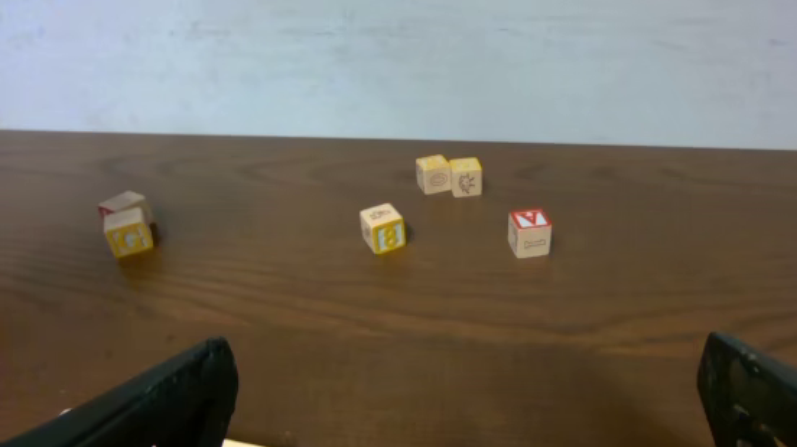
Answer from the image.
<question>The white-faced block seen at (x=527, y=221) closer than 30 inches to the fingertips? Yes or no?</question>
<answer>yes</answer>
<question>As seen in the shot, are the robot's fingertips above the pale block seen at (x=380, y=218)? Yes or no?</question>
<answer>no</answer>
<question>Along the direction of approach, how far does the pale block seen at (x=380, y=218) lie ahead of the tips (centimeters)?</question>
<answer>28.5</answer>
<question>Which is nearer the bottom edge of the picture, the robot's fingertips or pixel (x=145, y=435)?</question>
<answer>pixel (x=145, y=435)</answer>
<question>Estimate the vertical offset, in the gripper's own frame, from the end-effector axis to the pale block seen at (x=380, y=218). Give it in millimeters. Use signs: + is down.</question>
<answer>105</answer>
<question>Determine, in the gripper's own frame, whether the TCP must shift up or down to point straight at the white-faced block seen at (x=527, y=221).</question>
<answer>down</answer>
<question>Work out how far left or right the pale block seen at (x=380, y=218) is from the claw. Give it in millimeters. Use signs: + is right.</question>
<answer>-68</answer>
